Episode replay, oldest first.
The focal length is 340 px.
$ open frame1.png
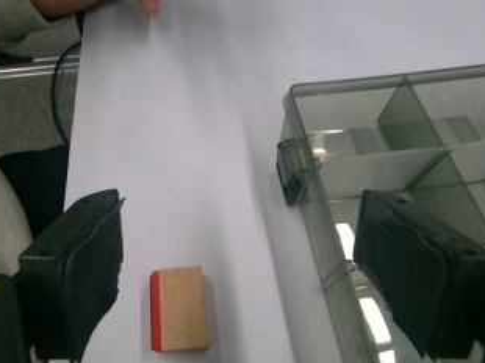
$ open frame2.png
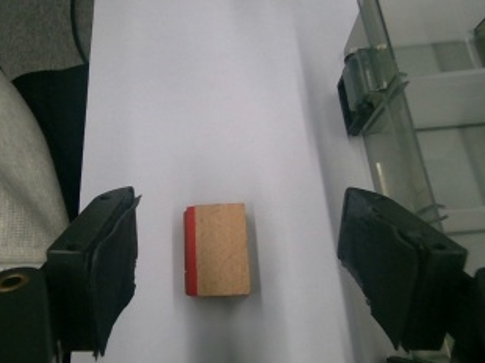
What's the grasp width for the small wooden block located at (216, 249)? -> approximately 2.4 cm
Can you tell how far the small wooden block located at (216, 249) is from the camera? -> approximately 13.1 cm
